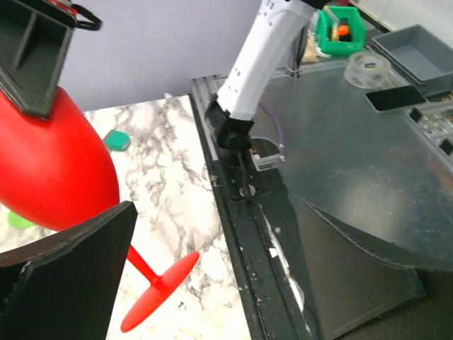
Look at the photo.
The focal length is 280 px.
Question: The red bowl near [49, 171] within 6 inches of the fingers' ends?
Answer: yep

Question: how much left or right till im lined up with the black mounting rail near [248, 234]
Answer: Just about 1.6 inches to the right.

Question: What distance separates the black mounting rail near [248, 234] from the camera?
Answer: It's about 19.8 inches away.

